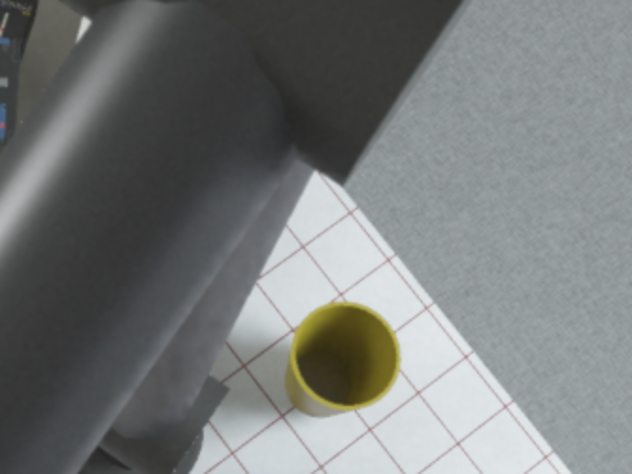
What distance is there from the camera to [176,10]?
0.302 meters

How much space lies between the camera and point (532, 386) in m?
1.926

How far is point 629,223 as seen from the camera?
2013mm

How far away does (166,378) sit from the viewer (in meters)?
0.650

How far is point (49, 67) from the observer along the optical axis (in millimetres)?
1065

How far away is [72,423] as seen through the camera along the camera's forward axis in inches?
12.15

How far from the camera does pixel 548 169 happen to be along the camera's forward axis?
2.016 metres

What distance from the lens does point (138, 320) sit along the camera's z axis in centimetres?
30.8

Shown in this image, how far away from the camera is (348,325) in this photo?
98.0 cm
